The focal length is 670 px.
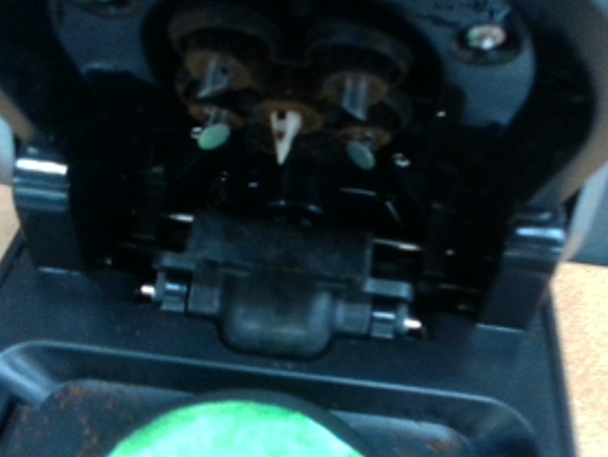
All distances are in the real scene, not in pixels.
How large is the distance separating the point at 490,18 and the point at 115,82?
6.2 cm

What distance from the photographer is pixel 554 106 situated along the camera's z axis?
9.1 cm

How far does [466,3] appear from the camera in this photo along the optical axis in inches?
3.10

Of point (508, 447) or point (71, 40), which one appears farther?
point (508, 447)

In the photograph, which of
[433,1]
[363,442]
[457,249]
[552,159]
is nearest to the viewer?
[433,1]

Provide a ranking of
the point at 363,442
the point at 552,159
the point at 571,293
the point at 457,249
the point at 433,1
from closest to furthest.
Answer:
the point at 433,1 → the point at 552,159 → the point at 363,442 → the point at 457,249 → the point at 571,293

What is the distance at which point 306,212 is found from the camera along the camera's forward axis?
0.143 metres

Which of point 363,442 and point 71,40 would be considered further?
point 363,442

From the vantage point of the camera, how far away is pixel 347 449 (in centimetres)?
12.2

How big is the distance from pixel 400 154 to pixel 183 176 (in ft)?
0.172

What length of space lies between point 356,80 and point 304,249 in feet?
0.118

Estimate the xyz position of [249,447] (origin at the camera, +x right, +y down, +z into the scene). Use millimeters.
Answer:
(-10, 39, 120)

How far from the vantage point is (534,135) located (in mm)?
101

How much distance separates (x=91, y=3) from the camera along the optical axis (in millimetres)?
89

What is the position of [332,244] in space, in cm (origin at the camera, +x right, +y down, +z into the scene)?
(0.5, 0.3, 11.5)

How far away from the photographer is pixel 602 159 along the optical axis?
0.312ft

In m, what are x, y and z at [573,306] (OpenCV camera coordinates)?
(0.202, 0.058, 0.497)

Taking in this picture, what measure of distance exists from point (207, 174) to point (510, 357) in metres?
0.079

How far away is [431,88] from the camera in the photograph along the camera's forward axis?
0.099 meters

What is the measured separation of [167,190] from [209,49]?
0.072 meters

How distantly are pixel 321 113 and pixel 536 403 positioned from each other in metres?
0.075

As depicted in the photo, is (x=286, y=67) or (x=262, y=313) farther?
(x=262, y=313)

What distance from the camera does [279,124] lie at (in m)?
0.097
